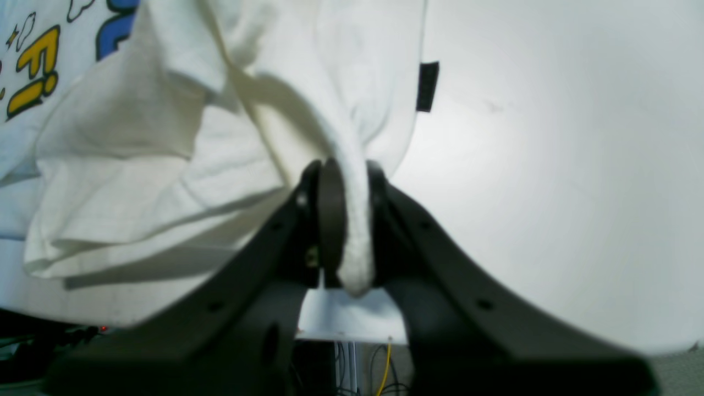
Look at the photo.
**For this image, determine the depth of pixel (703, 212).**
106 millimeters.

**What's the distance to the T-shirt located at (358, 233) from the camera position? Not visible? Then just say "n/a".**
95 millimeters.

